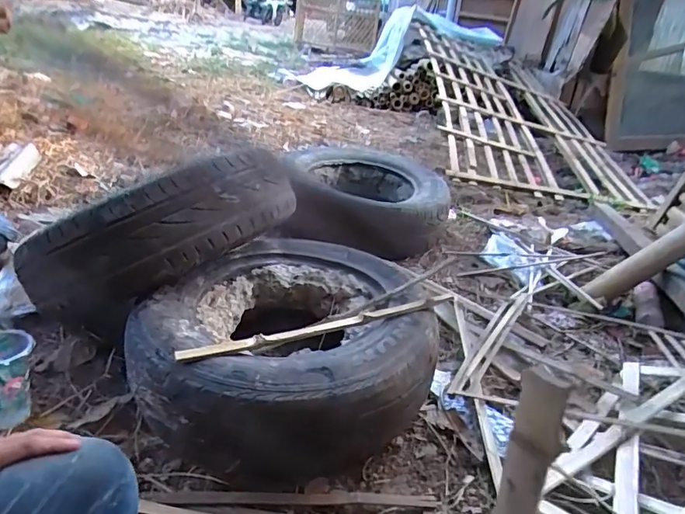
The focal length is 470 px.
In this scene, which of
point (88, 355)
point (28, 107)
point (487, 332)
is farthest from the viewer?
point (28, 107)

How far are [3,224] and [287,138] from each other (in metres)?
1.564

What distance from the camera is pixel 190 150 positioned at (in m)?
2.140

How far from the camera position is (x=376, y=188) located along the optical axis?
1.964 m

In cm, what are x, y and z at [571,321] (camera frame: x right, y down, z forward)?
(65.0, 18.2, 132.3)

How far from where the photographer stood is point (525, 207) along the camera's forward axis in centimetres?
236.6

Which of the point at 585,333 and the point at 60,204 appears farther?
the point at 60,204

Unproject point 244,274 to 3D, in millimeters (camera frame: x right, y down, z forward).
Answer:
(-228, 41, 1081)

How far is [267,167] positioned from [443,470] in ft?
2.303

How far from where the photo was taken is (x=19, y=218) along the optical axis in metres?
1.487

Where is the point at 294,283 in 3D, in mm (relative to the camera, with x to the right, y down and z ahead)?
(-108, 61, 1057)

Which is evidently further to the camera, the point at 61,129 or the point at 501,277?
the point at 61,129

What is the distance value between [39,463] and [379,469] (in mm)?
533

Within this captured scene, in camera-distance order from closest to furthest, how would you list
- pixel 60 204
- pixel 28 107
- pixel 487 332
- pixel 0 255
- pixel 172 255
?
1. pixel 172 255
2. pixel 487 332
3. pixel 0 255
4. pixel 60 204
5. pixel 28 107

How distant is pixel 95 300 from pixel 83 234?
14.7cm

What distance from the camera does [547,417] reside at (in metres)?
0.220

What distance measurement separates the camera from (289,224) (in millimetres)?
1663

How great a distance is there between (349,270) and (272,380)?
1.528 ft

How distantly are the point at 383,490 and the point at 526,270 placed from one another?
3.299ft

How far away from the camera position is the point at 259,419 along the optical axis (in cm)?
67.7

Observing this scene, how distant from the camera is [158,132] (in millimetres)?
2245

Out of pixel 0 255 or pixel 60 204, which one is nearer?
pixel 0 255

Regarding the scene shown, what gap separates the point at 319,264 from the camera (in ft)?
3.753
